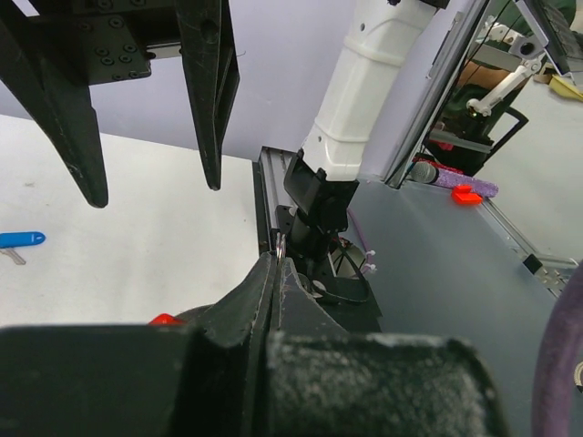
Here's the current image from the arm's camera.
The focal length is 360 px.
Estimate the camera's range to the spot at pixel (66,365).
1: 0.065 meters 2: 0.031 meters

2

Please report the distance between the lens and the spot at pixel (99,77).
1: 0.206 meters 2: 0.386 meters 3: 0.110 meters

1

Does the gap between the lens and the spot at pixel (379,123) exceed 0.57 meters?
1: Yes 2: No

1

Looking at this photo, is the spot at pixel (459,195) or the spot at pixel (282,223) farther from where the picture was taken?
1: the spot at pixel (282,223) 2: the spot at pixel (459,195)

2

Need depth of the spot at pixel (16,152) from the camera.
1: 0.286 meters 2: 0.531 meters

2

